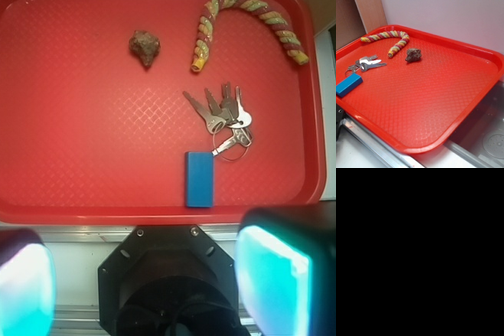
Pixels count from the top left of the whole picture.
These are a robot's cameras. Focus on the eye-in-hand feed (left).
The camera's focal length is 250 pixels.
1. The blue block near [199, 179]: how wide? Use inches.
1.2 inches
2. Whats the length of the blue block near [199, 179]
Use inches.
2.4 inches
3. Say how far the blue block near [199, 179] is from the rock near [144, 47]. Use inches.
6.2 inches
